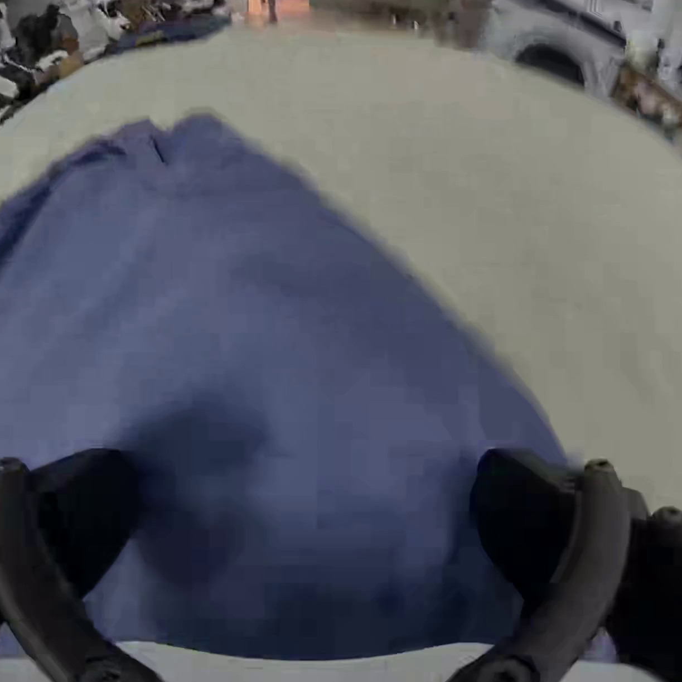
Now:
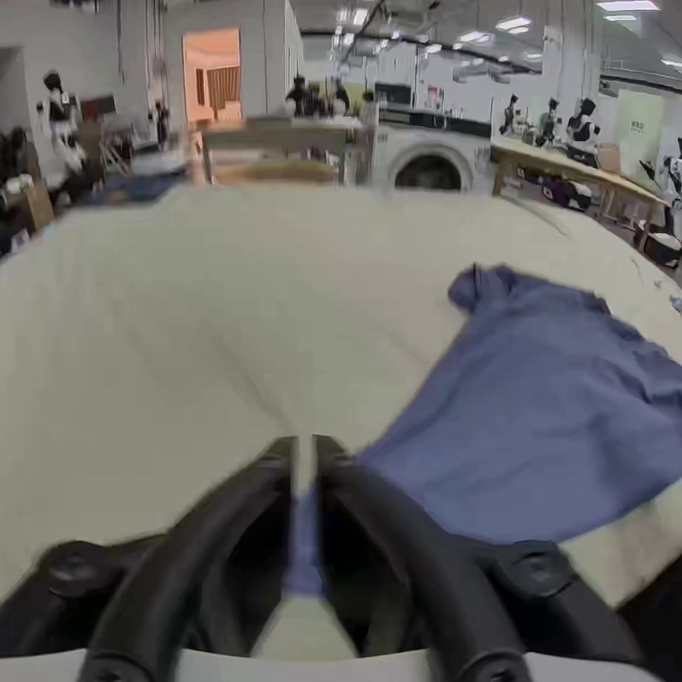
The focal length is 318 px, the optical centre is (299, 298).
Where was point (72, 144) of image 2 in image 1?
[112, 13]
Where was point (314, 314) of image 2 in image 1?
[523, 236]
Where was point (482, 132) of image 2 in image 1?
[615, 39]
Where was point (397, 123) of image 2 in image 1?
[521, 0]
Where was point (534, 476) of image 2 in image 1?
out of view
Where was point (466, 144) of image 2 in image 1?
[597, 46]
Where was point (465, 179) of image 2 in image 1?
[589, 83]
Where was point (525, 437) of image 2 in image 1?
out of view
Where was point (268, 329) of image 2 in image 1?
[440, 260]
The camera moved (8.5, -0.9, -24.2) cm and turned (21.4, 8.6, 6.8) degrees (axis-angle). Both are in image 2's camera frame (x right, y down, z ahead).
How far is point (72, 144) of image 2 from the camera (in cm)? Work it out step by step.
Same point in image 1: (112, 13)
Lens distortion: too large to triangulate
Depth ~ 261.4 cm
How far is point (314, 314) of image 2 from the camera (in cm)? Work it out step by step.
Same point in image 1: (523, 236)
Lens distortion: too large to triangulate
Depth ~ 42.0 cm
